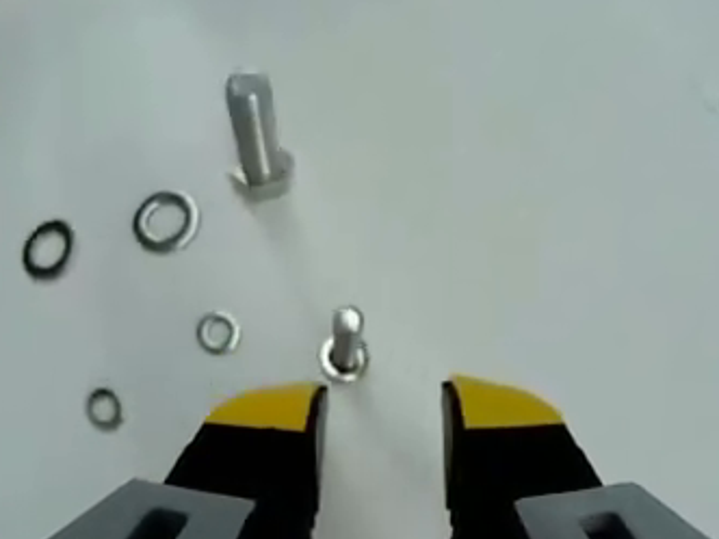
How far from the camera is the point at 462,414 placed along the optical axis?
9.4 cm

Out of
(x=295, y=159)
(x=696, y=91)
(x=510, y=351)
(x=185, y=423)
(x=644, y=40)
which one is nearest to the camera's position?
(x=185, y=423)

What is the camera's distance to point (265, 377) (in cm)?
19.0

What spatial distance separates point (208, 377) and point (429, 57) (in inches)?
9.37

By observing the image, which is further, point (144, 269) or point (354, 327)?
point (144, 269)

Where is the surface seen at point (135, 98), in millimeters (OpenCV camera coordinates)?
(-145, -104, 254)

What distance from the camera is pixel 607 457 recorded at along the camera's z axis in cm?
17.7

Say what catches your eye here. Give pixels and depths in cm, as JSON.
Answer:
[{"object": "small bolt", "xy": [345, 343], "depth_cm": 15.9}]

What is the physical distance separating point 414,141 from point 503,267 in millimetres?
87

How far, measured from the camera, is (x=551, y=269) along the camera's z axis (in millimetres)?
218

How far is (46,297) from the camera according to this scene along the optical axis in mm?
195

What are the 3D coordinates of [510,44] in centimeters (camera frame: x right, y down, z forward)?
(11.1, -16.1, 29.2)

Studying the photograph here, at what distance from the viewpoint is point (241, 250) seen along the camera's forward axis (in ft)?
0.703

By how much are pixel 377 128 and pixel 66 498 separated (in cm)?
25.3

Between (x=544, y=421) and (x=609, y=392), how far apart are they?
0.134m

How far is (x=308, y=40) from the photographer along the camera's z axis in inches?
11.13

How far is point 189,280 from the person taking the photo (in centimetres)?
20.6

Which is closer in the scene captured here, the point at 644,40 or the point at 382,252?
the point at 382,252
